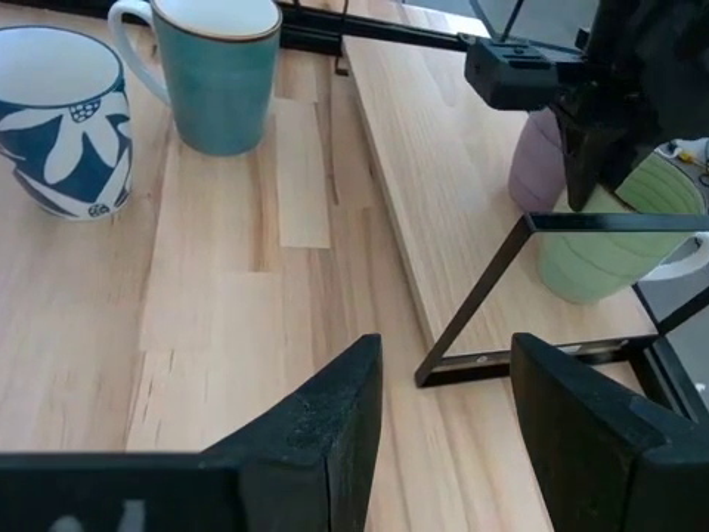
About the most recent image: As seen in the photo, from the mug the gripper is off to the right.
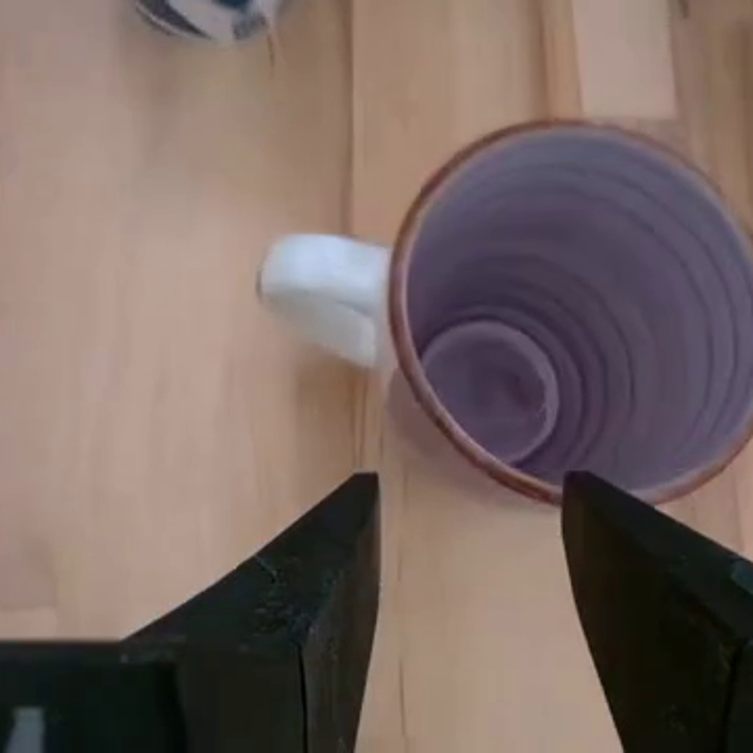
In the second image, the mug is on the right.
